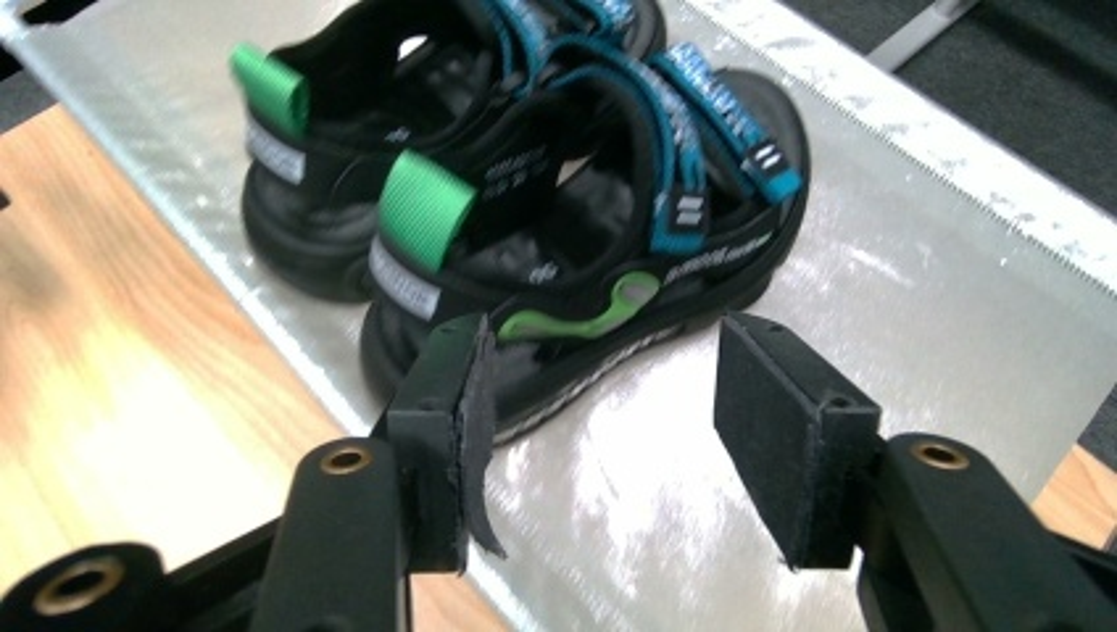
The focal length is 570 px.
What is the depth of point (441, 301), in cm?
15.0
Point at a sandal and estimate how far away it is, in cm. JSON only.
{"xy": [601, 259], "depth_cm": 16.8}
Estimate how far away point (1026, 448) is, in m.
0.194
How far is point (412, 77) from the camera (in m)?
0.226
